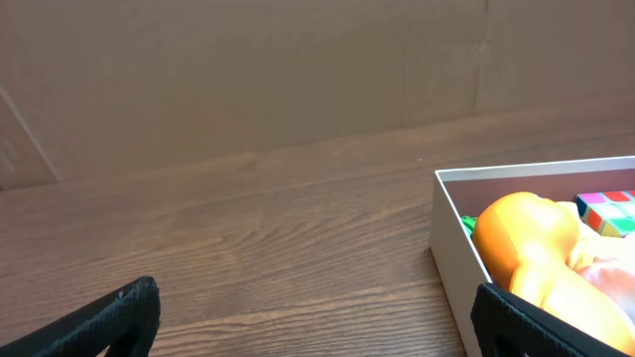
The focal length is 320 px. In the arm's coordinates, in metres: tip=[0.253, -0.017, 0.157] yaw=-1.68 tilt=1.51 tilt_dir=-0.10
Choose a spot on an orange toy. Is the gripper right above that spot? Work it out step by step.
Orange toy: at (528, 231)
Where the gripper would land: below the image
Offset right in the image ~ 0.139 m
Offset up in the image ~ 0.111 m
Image right, in the arm's axes = (cos(yaw), sin(yaw)) = (cos(-1.68), sin(-1.68)) = (-0.109, -0.994)
Image up, in the arm's axes = (-sin(yaw), cos(yaw)) = (0.994, -0.109)
Move = offset right * image right + offset up * image up = 0.139 * (-0.109, -0.994) + 0.111 * (0.994, -0.109) = (0.095, -0.150) m
Target = tip + move = (0.253, -0.017) + (0.095, -0.150) = (0.348, -0.167) m
Distance to move = sqrt(0.095**2 + (-0.150)**2) = 0.178 m
Lined up (within 0.02 m)? 0.178 >= 0.02, so no
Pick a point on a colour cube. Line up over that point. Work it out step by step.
Colour cube: at (605, 207)
Where the gripper would land: below the image
Offset right in the image ~ 0.238 m
Offset up in the image ~ 0.162 m
Image right, in the arm's axes = (cos(yaw), sin(yaw)) = (cos(-1.68), sin(-1.68)) = (-0.109, -0.994)
Image up, in the arm's axes = (-sin(yaw), cos(yaw)) = (0.994, -0.109)
Move = offset right * image right + offset up * image up = 0.238 * (-0.109, -0.994) + 0.162 * (0.994, -0.109) = (0.135, -0.254) m
Target = tip + move = (0.253, -0.017) + (0.135, -0.254) = (0.388, -0.271) m
Distance to move = sqrt(0.135**2 + (-0.254)**2) = 0.288 m
Already lined up (within 0.02 m)? 0.288 >= 0.02, so no
